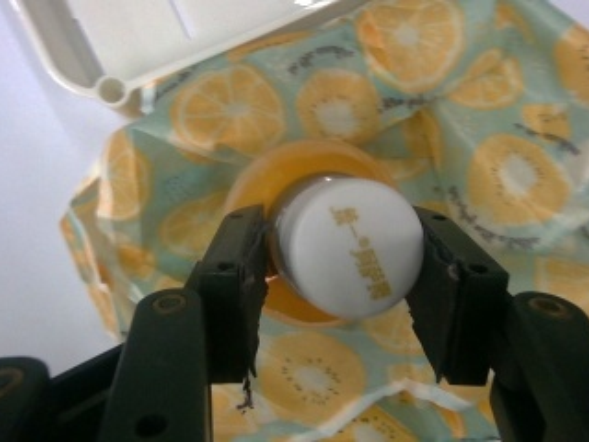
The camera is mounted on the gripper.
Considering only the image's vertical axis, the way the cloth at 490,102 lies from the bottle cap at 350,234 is up.
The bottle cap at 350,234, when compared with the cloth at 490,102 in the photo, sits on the left.
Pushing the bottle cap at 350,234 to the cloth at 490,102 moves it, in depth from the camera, farther
